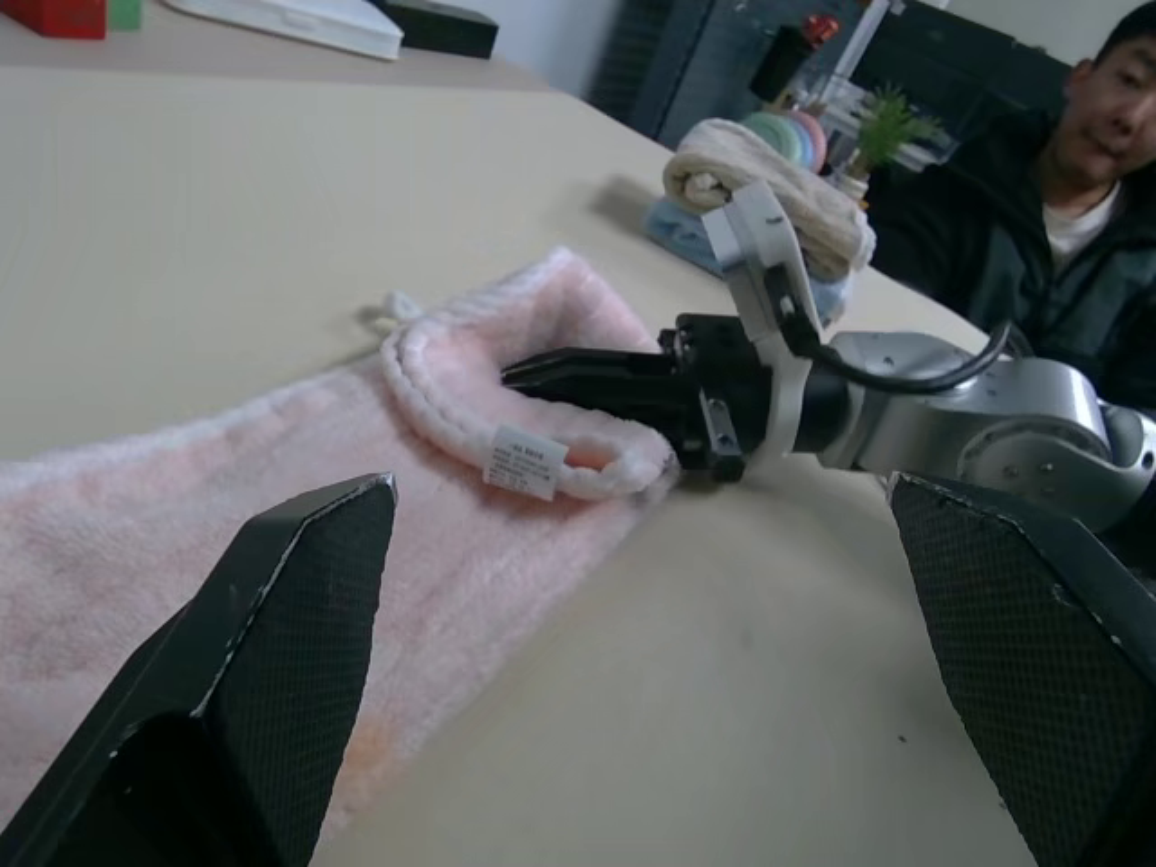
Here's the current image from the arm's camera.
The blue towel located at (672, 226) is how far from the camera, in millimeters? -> 543
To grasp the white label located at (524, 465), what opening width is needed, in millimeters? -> 22
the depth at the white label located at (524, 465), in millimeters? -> 233
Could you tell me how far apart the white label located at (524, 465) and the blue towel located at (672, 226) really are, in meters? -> 0.364
